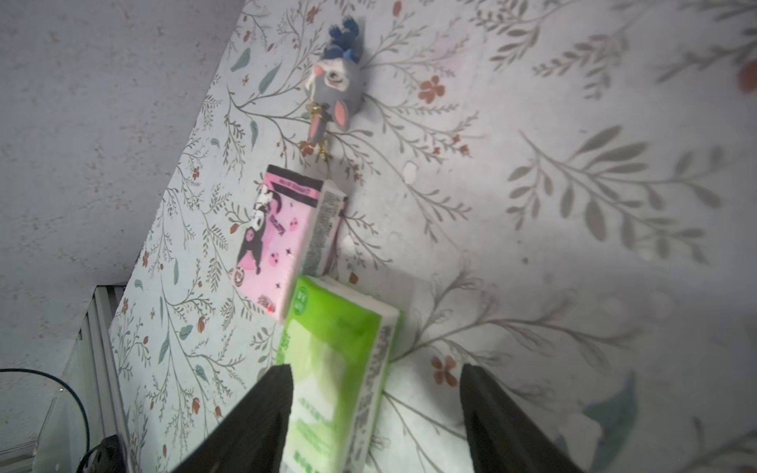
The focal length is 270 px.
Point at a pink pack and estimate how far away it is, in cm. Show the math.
Pixel: (278, 241)
Edge pixels: (268, 314), (305, 176)
Span in the image = sqrt((305 - 268)^2 + (314 - 176)^2) = 143 px
Real span: about 7.1 cm
Distance from the camera = focal length * real span / span in the image = 270 * 7.1 / 143 = 13.4 cm
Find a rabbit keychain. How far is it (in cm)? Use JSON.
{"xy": [336, 82], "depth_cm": 14.4}
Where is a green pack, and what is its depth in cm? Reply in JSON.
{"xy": [336, 368], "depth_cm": 10.8}
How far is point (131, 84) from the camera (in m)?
0.32
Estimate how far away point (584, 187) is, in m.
0.10
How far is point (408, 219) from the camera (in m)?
0.14
